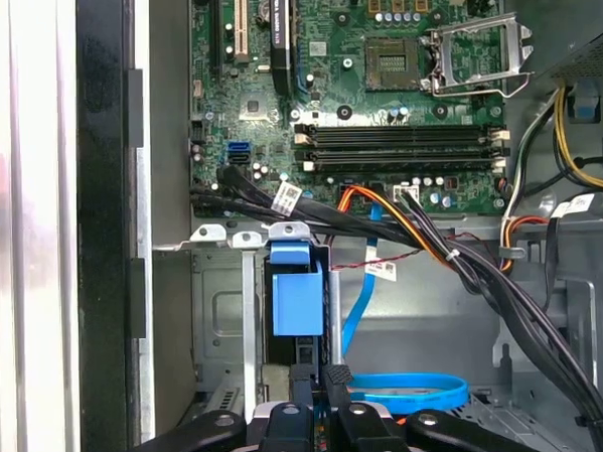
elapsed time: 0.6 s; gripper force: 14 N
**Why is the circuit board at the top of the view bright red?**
It isn't red; it's green.

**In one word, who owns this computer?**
Unknown

**Depth order question: does the surface at x=195, y=421 come after the surface at x=127, y=129 going away from the camera?**
No.

**Between the motherboard at x=374, y=84 and the point at x=296, y=297, which is nearer the lens?**
The point at x=296, y=297.

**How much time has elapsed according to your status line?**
0.6 s

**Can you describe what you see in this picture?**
I see the inside of an open computer case, with a green circuit board at the top, bundles of cables, bright blue parts, and my dark gripper at the bottom edge.

